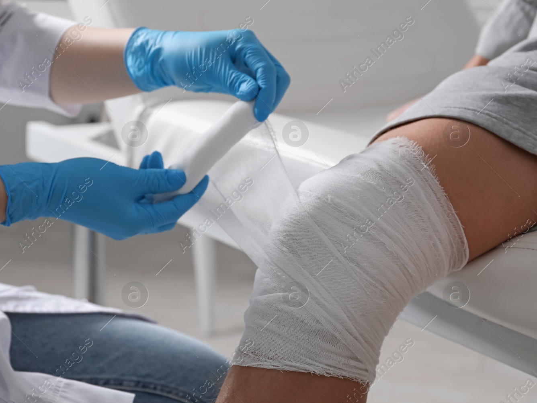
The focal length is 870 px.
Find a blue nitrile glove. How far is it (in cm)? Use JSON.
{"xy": [97, 194], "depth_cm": 83.3}
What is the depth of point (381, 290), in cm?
73.0
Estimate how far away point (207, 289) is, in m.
1.626
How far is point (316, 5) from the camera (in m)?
1.359
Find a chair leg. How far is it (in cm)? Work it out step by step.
Location: (204, 280)
Edges: (203, 235), (207, 334)
Size in pixels = √((207 - 203)² + (334 - 235)²) = 99 px
True size ≈ 18.4 cm
Depth = focal length × true size / size in pixels = 870 × 18.4 / 99 = 161.7 cm
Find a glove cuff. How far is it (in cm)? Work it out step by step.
Location: (25, 189)
Edges: (22, 220), (27, 162)
Size in pixels = √((27 - 22)² + (220 - 162)²) = 58 px
True size ≈ 5.4 cm
Depth = focal length × true size / size in pixels = 870 × 5.4 / 58 = 81.0 cm
